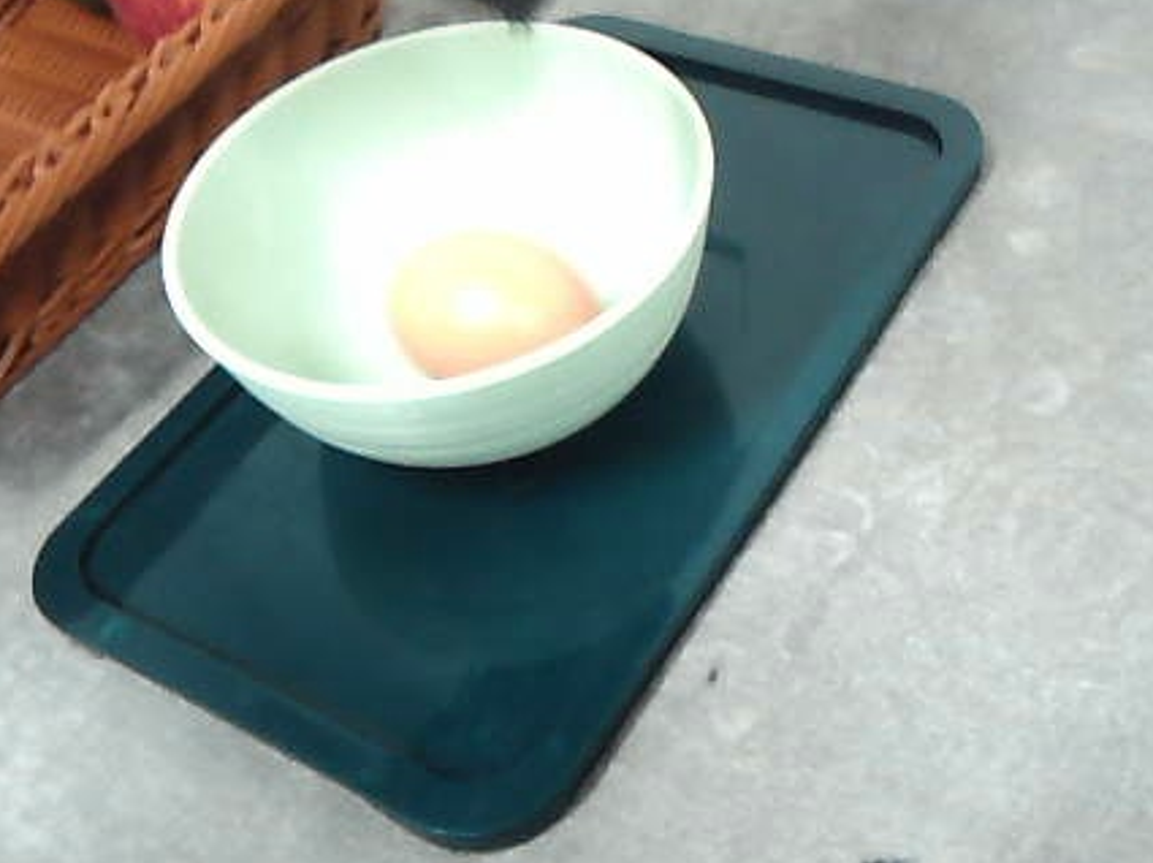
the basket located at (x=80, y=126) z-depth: 32.7 cm
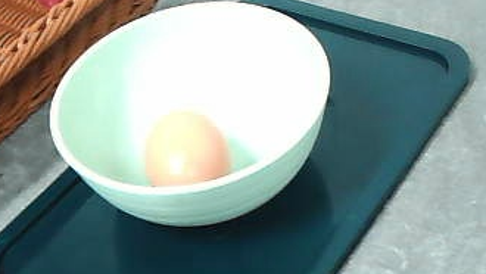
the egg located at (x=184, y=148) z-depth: 34.6 cm
